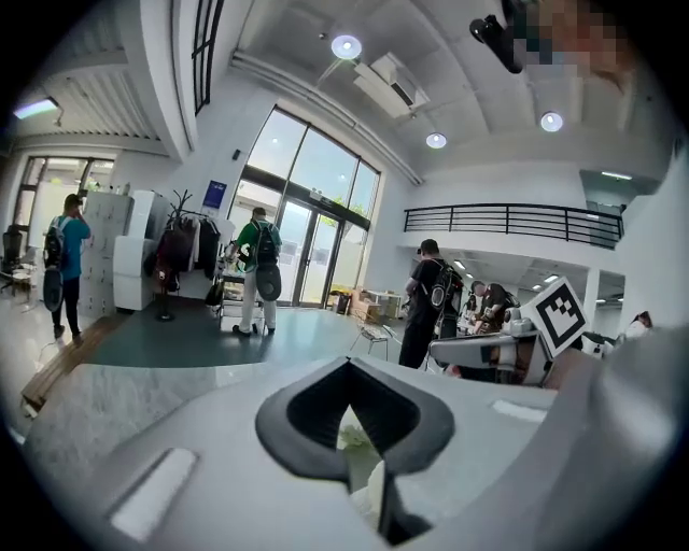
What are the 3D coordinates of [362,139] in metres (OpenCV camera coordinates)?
(0.405, -3.691, 3.539)

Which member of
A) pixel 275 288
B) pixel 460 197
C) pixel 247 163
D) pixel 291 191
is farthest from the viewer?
pixel 460 197

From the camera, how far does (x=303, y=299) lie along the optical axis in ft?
12.45

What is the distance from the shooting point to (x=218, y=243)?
212.4cm

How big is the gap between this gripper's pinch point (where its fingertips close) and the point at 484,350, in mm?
151

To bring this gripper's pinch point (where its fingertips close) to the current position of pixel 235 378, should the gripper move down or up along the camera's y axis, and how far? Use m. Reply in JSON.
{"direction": "down", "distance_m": 0.257}

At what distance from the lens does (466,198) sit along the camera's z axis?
3.54m

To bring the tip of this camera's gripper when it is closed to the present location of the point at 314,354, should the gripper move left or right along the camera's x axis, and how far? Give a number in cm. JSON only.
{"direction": "left", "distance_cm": 42.0}

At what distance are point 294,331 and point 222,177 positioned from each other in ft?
9.54

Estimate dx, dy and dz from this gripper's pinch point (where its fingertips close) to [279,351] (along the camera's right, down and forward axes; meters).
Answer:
(-0.840, 0.848, 1.722)

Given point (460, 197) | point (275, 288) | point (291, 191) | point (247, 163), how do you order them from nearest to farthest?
point (275, 288) → point (247, 163) → point (291, 191) → point (460, 197)

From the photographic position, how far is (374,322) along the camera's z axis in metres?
3.93

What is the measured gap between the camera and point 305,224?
3.52 m

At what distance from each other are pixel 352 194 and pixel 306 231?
66.18 inches

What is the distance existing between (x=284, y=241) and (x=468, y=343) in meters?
3.60

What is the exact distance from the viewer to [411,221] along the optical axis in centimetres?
485.6

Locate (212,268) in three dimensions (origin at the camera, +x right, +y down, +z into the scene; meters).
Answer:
(-2.069, -0.154, 2.099)

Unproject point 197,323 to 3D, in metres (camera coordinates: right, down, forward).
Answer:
(-2.050, 0.619, 1.735)

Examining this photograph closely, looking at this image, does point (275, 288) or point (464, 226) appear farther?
point (464, 226)

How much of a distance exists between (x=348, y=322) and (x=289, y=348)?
179.2cm

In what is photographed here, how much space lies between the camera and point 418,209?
464.8 cm

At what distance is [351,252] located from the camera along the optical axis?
172.47 inches

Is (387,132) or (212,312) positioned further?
(387,132)

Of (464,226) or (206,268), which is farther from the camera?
(464,226)

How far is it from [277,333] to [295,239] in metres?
2.06

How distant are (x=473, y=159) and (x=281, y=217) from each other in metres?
5.36

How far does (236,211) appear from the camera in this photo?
262.5 centimetres
